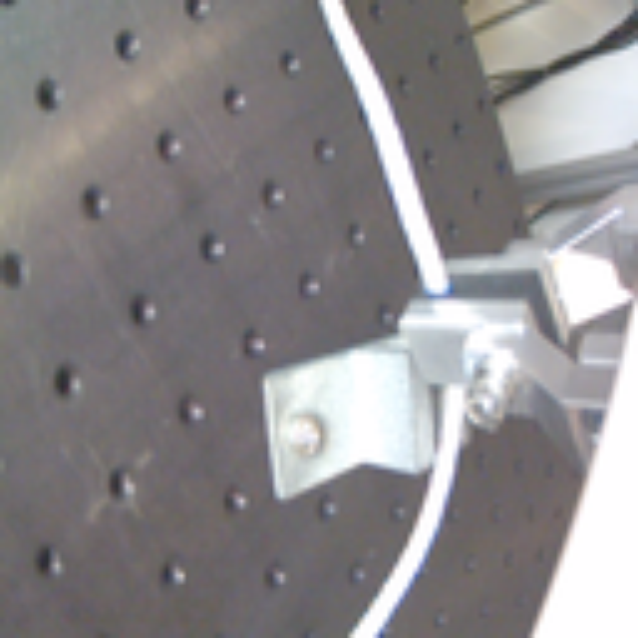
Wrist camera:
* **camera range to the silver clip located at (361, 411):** 17.1 cm.
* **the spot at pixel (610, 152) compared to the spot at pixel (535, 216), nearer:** The spot at pixel (610, 152).
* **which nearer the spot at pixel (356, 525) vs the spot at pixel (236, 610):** The spot at pixel (236, 610).
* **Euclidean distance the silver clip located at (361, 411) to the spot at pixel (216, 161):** 7.5 cm.
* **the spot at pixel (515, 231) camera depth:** 24.3 cm.
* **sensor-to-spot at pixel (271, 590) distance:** 15.4 cm.
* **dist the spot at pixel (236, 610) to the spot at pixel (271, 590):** 1.2 cm.
